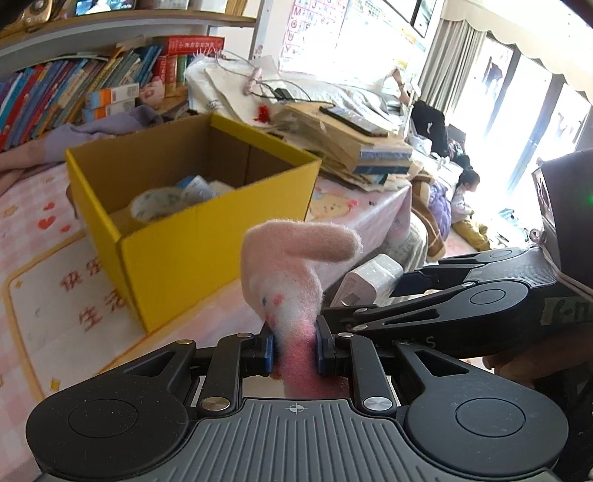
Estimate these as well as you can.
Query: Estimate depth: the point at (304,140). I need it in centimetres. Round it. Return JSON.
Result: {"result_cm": 57}
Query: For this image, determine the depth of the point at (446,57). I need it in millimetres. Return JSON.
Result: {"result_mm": 2430}
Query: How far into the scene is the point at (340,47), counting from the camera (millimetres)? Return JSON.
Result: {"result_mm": 1392}
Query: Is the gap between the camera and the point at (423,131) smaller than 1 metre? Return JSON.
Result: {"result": false}
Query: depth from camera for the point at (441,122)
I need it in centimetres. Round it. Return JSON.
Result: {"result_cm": 227}
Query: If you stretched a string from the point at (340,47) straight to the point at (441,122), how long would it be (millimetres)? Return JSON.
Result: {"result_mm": 1448}
